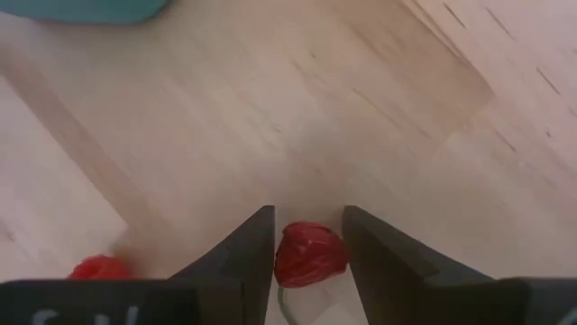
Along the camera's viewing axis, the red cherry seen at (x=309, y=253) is 10 cm out.
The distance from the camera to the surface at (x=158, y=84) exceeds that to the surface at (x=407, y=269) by 5 cm.
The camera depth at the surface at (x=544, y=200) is 10 cm.
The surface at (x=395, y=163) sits 10 cm from the camera.
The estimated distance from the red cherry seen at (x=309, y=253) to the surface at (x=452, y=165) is 6 cm.
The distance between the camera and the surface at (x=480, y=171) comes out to 10 cm.
